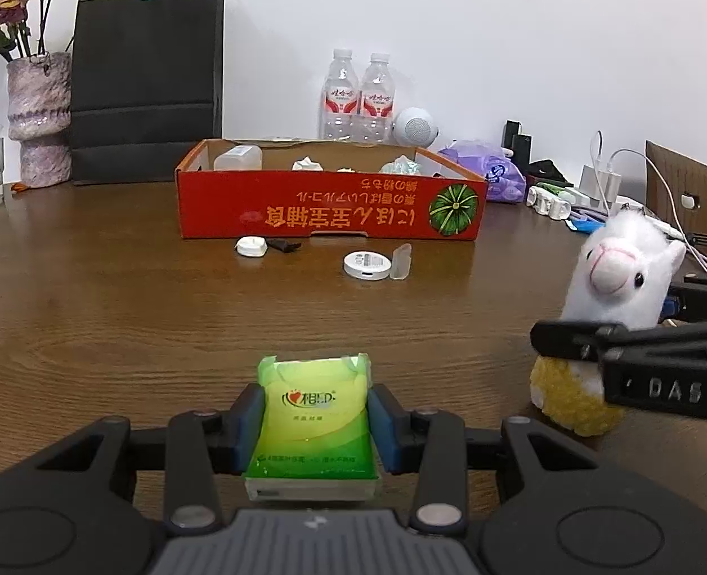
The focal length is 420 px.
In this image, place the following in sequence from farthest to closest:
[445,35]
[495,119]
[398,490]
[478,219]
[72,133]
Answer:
[495,119]
[445,35]
[72,133]
[478,219]
[398,490]

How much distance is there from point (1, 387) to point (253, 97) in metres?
0.645

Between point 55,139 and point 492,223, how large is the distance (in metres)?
0.704

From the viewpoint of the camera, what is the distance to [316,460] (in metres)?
0.129

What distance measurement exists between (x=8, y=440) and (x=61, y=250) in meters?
0.261

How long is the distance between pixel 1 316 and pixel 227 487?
23.7 cm

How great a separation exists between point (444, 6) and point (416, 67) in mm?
144

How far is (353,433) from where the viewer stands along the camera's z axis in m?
0.135

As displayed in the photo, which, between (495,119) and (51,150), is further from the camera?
(495,119)

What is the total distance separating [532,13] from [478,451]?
3.004 ft

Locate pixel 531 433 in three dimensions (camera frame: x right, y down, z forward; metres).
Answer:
(0.042, 0.034, 0.089)

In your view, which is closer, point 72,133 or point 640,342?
point 640,342

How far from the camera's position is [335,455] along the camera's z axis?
0.427ft

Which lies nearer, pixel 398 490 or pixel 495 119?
pixel 398 490

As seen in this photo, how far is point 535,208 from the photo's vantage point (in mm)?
640

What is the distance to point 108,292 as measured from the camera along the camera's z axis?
28.8 cm

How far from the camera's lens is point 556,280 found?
0.396 metres

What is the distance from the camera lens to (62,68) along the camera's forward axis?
503mm

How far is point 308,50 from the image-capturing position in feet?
2.172

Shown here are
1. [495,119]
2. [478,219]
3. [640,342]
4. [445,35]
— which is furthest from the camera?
[495,119]

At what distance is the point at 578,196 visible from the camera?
0.702 meters

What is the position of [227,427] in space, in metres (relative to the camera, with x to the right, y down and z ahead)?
(-0.033, 0.037, 0.104)

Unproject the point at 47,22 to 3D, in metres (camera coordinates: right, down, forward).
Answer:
(-0.559, -0.506, 0.511)
